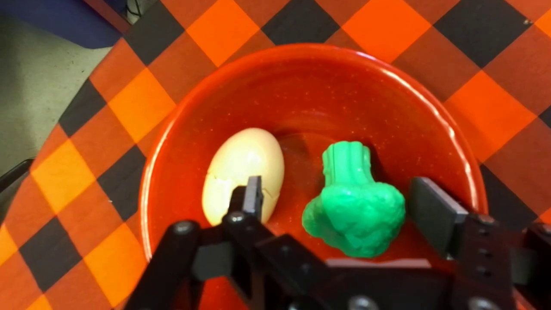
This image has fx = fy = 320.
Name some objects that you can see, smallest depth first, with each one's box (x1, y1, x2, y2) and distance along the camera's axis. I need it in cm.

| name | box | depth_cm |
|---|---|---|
| green toy broccoli | [302, 141, 405, 258] | 14.2 |
| beige toy egg | [202, 128, 284, 226] | 17.0 |
| red bowl | [140, 44, 488, 309] | 17.8 |

